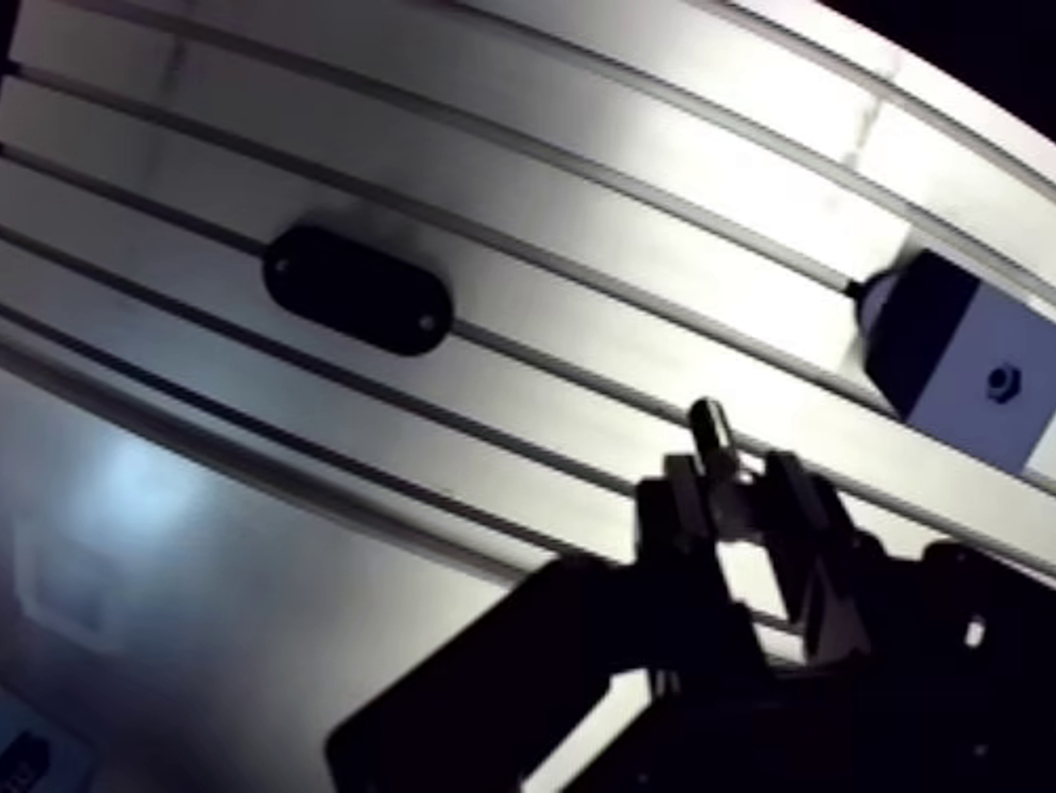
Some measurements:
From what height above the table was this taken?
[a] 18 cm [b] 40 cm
b
